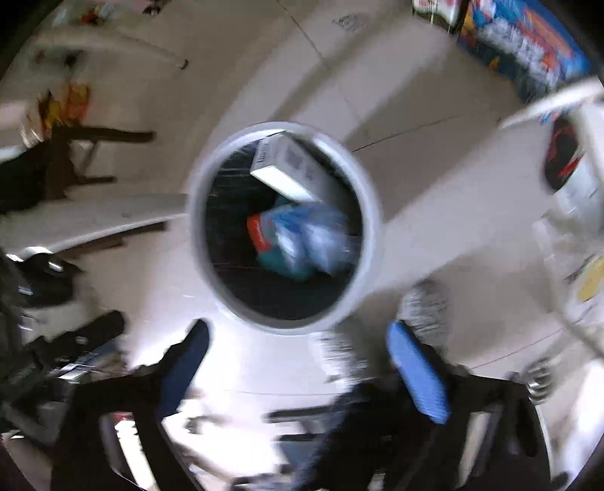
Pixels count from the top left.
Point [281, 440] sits 25 inches from the camera.
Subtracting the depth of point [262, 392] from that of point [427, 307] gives -12 inches.
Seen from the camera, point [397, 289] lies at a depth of 19 inches.
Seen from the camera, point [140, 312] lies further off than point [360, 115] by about 20 inches.
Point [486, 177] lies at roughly 14 inches from the camera.
